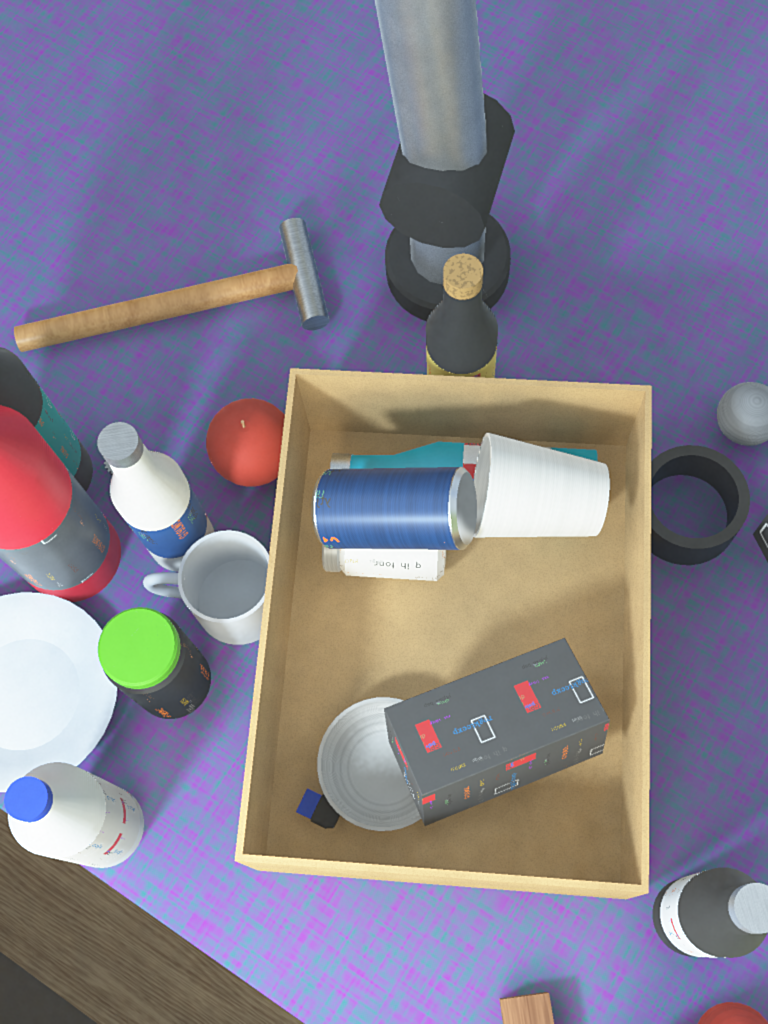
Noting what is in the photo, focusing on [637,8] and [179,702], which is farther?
[637,8]

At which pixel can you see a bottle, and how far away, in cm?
[462,324], 97.7 cm

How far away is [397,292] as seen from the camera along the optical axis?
45.72 inches

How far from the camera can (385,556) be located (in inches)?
41.00

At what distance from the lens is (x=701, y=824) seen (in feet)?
3.314

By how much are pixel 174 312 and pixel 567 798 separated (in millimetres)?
575

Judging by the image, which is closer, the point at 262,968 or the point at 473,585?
the point at 262,968

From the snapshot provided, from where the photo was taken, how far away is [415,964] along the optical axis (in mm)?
985

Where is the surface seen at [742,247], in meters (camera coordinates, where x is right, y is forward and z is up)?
(0.346, 1.187, 0.255)

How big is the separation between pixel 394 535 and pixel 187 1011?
988 mm

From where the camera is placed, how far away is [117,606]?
3.600 feet

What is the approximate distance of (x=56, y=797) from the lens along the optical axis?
86.3 centimetres

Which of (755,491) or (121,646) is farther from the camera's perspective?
(755,491)

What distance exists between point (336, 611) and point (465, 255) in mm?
335

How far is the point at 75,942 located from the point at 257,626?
0.877 meters

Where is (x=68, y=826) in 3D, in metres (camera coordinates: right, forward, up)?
(-0.224, 0.875, -0.224)

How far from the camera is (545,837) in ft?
3.313

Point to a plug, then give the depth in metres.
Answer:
(318, 809), 1.014 metres

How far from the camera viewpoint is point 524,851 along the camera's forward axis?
1.007 metres
